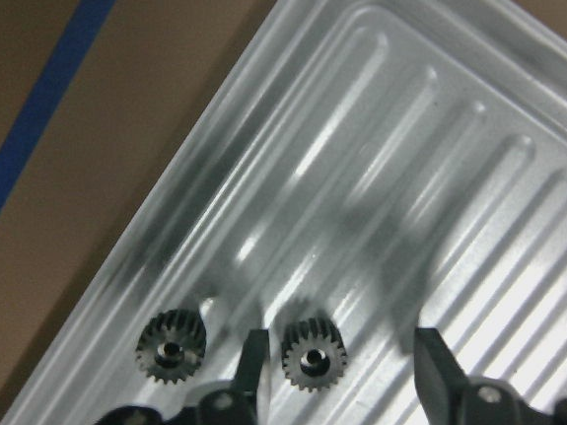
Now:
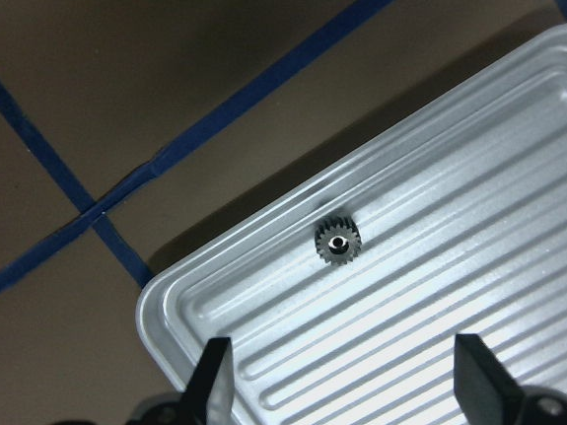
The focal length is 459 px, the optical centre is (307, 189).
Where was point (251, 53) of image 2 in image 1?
out of view
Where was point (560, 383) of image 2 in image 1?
hidden
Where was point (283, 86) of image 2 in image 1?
[26, 171]
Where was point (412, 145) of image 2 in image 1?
[219, 179]
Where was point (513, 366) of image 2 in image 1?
hidden
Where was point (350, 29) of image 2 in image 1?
[77, 65]
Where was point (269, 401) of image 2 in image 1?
out of view
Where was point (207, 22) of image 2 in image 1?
out of view
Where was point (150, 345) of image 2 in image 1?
out of view
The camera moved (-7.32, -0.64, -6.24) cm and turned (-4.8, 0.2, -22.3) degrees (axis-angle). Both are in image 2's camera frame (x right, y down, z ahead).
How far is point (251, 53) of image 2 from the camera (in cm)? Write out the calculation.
Match in image 1: out of view, so can't triangulate
Depth by eye ≈ 21.4 cm
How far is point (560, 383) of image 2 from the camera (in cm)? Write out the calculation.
Match in image 1: hidden, so can't triangulate
Depth by eye ≈ 23.2 cm
